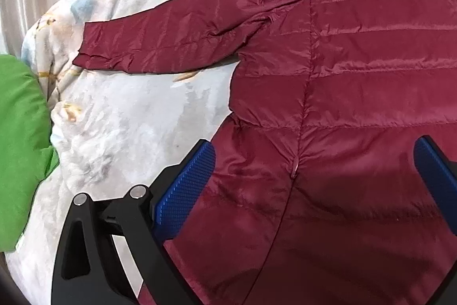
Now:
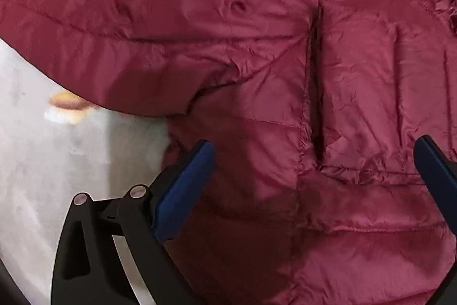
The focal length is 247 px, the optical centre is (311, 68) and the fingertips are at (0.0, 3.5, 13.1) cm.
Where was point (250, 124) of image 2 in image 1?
[280, 37]
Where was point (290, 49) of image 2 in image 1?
[300, 4]
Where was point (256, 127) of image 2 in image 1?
[283, 37]
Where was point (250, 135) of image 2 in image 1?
[279, 40]
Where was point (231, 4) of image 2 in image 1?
out of view
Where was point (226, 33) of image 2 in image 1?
[262, 9]
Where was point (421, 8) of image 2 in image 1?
out of view
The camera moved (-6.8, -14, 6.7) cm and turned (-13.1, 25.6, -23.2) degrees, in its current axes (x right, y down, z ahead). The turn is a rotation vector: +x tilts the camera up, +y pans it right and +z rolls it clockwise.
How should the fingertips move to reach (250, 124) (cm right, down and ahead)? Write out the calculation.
Match in image 1: (280, 37)
Lens distortion: small
With the camera's turn undone = (280, 37) rotated by (13.1, -25.6, 23.2) degrees = (182, -71)
Disparity in y = -71 - 124 = -195 px
Pixels from centre = -71 - 68 = -139 px
Depth = (focal length * move down - pixels from centre * move ahead) / disparity = (247 * (-14) - (-139) * 6.7) / (-195) = (-3458 - (-931.3)) / (-195) = -2526.7 / (-195) = 13.0 cm
Right of the camera ≈ -3.3 cm
Down from the camera ≈ 3.1 cm
From the fingertips = (right, down, depth) - fingertips = (-3.3, 3.1, 13.0) - (0.0, 3.5, 13.1) = (-3.3, -0.4, -0.1) cm
Would closing now pinch that exact spot? maybe
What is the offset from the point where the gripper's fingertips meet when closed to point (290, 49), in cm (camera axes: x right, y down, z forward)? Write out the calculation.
Match in image 1: (300, 4)
Lens distortion: small
With the camera's turn undone = (300, 4) rotated by (13.1, -25.6, 23.2) degrees = (222, -96)
Disparity in y = -96 - 49 = -145 px
Pixels from centre = -96 - 68 = -164 px
Depth = (focal length * move down - pixels from centre * move ahead) / disparity = (247 * (-14) - (-164) * 6.7) / (-145) = (-3458 - (-1098.8)) / (-145) = -2359.2 / (-145) = 16.3 cm
Right of the camera = (x - centre x) * depth / focal length = (290 - 311) * 16.3 / 247 = -1.4 cm
Down from the camera = (y - centre y) * depth / focal length = (49 - 68) * 16.3 / 247 = -1.3 cm
From the fingertips = (right, down, depth) - fingertips = (-1.4, -1.3, 16.3) - (0.0, 3.5, 13.1) = (-1.4, -4.8, 3.2) cm
Would closing now pinch that exact spot? no
